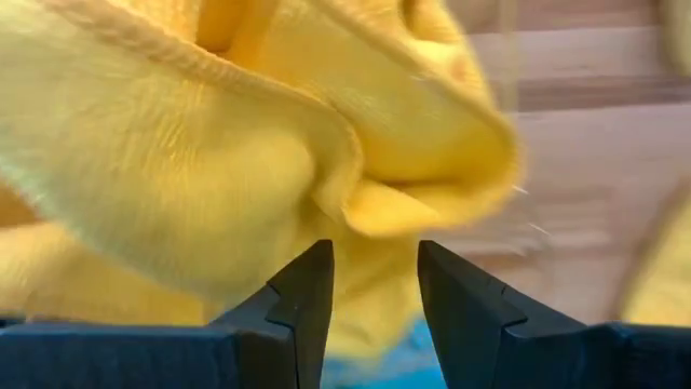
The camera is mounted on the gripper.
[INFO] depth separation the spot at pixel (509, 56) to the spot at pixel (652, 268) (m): 0.030
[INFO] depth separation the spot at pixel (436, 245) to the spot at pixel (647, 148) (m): 0.115
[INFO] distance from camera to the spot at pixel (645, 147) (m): 0.215
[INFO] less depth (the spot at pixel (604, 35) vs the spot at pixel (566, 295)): spot at pixel (604, 35)
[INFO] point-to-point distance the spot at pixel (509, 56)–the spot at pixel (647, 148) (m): 0.109
